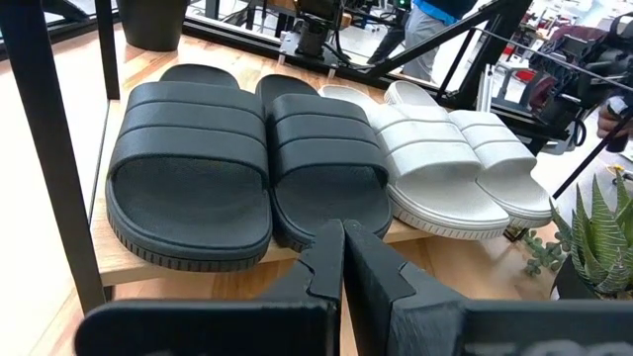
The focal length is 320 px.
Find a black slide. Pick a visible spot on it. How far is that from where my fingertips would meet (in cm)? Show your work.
Where the fingertips would meet: pixel (348, 236), depth ≈ 11.0 cm
Black slide: pixel (190, 217), depth ≈ 17.4 cm
Forward = object depth - fingertip depth = 17.4 - 11.0 = 6.4 cm
Right of the fingertips ≈ -8.0 cm
Down from the fingertips ≈ 0.1 cm
Distance = sqrt(forward^2 + right^2 + down^2) = sqrt(6.4^2 + (-8.0)^2 + 0.1^2) = 10.2 cm
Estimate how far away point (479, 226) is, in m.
0.24
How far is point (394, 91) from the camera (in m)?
0.42
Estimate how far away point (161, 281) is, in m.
0.22
